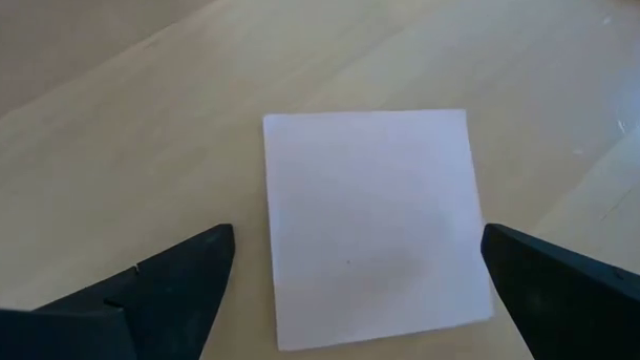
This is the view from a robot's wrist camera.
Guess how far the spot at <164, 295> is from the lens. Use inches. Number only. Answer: 2.7
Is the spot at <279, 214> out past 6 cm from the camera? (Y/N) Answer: Y.
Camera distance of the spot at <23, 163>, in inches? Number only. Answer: 4.1
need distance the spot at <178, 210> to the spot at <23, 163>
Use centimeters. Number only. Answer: 4.8
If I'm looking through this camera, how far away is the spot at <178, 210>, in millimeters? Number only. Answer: 110
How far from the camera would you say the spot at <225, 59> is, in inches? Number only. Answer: 4.8
